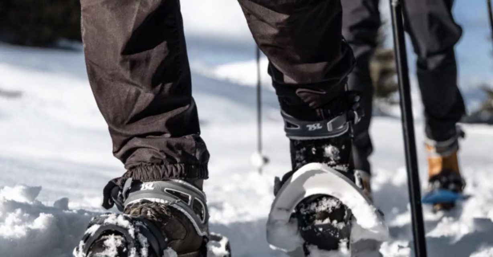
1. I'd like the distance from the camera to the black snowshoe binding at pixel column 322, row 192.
166.8cm
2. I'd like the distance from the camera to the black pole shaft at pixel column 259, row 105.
342.5cm
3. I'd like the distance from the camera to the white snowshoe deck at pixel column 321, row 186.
167.0cm
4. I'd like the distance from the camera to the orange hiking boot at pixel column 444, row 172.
254.5cm
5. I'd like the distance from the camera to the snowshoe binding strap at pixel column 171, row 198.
153.8cm
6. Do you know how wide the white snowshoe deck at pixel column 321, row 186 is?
20.2cm
